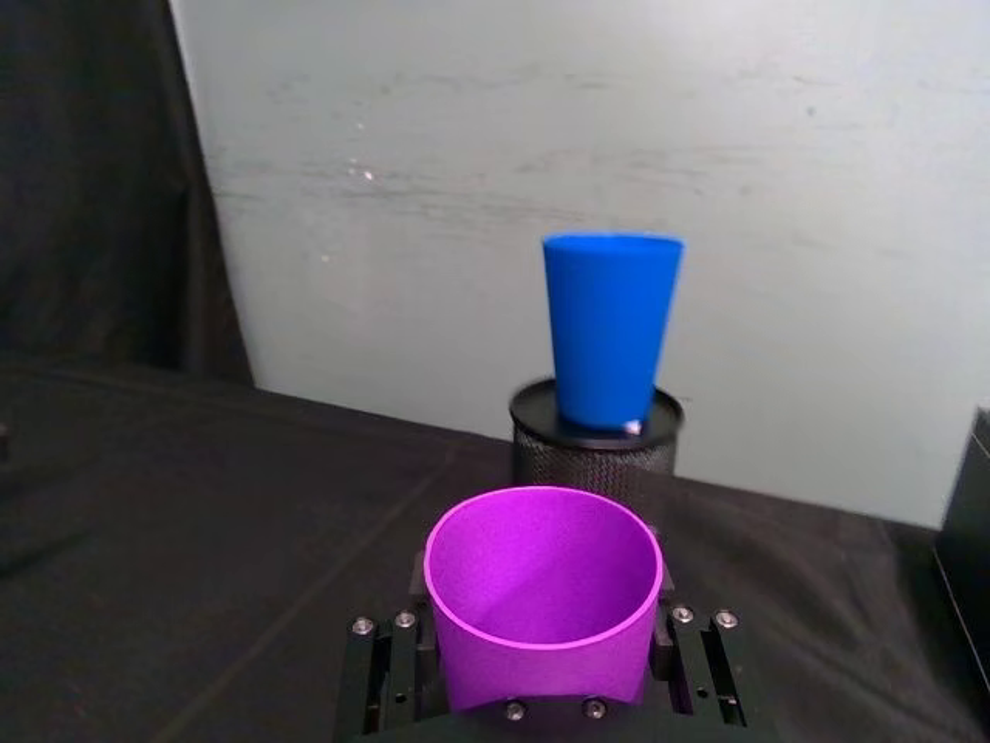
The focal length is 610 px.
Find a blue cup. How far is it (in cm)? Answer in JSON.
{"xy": [610, 279], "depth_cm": 24.8}
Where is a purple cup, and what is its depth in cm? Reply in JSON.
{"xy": [545, 573], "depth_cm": 16.1}
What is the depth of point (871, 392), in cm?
59.0
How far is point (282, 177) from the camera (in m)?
0.833
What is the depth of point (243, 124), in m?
0.835
